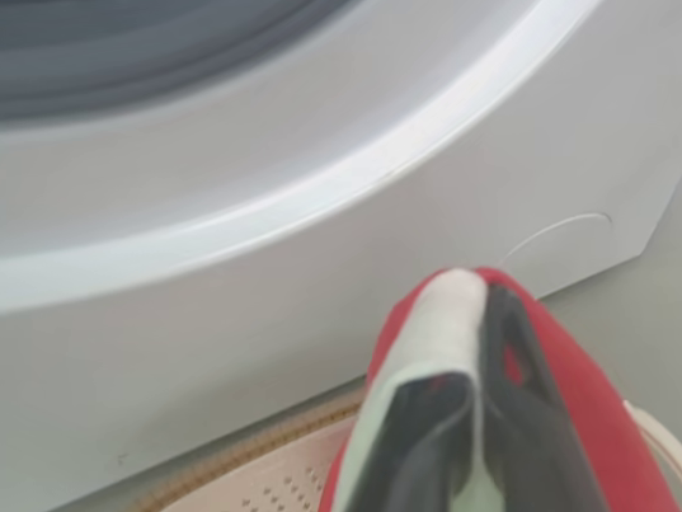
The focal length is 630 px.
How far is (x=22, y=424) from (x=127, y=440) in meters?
0.072

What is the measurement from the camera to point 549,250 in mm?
426

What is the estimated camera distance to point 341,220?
0.321 m

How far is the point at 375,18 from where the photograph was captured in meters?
0.260

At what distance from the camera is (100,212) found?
29.8 cm

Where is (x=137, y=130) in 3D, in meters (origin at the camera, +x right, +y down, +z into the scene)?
(-0.078, -0.049, 0.272)

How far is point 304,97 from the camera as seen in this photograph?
282mm

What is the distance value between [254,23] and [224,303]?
0.152 metres

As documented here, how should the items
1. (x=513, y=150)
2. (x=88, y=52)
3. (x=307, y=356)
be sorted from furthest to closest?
(x=307, y=356), (x=513, y=150), (x=88, y=52)

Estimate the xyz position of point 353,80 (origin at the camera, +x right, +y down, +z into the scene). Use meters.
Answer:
(0.006, -0.076, 0.282)

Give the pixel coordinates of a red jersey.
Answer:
(596,404)

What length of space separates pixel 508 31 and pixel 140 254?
7.74 inches

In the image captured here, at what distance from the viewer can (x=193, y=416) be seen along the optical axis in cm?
43.5

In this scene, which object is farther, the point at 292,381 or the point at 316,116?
the point at 292,381

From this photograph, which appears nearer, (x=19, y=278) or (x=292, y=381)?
(x=19, y=278)

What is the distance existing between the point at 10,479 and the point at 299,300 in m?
0.208

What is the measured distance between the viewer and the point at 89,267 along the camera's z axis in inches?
12.16

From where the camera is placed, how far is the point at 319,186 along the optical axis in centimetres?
31.5
